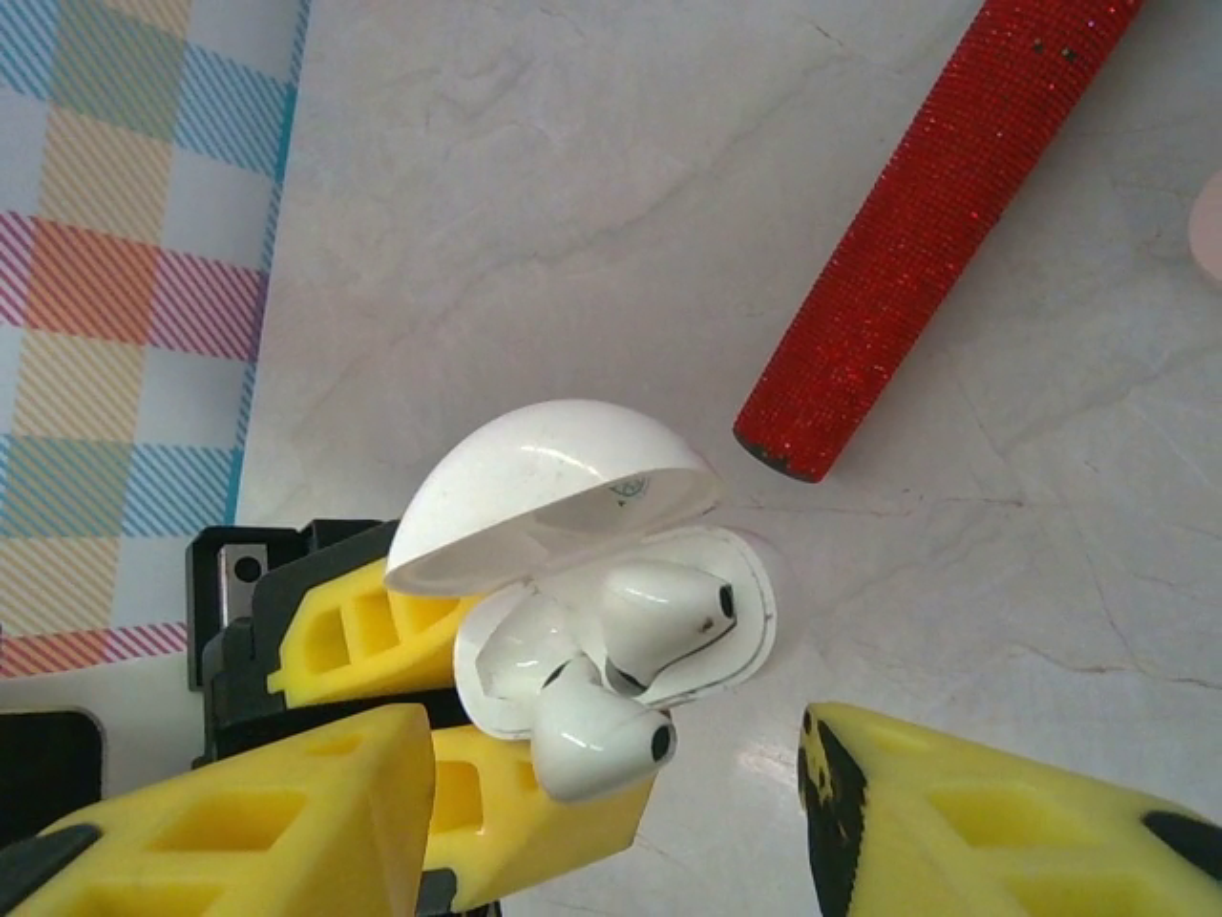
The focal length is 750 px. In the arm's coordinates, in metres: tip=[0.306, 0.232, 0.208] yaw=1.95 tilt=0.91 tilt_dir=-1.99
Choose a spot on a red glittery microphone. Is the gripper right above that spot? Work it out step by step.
Red glittery microphone: pixel (917, 249)
Spot straight below the gripper: (614, 744)
Offset right in the picture: about -0.011 m, ignoring height (the point only appears right of the landing spot because of the viewpoint)
Offset up in the picture: about 0.120 m
Picture right, in the arm's axes = (cos(yaw), sin(yaw)) = (cos(1.95), sin(1.95)) = (-0.370, 0.929)
Picture up, in the arm's axes = (-sin(yaw), cos(yaw)) = (-0.929, -0.370)
Move = offset right * picture right + offset up * picture up = -0.011 * (-0.370, 0.929) + 0.120 * (-0.929, -0.370) = (-0.107, -0.055) m
New position = tip + move = (0.306, 0.232) + (-0.107, -0.055) = (0.199, 0.177) m
Distance to move = sqrt((-0.107)^2 + (-0.055)^2) = 0.120 m
Lined up (within 0.02 m)? 0.120 >= 0.02, so no
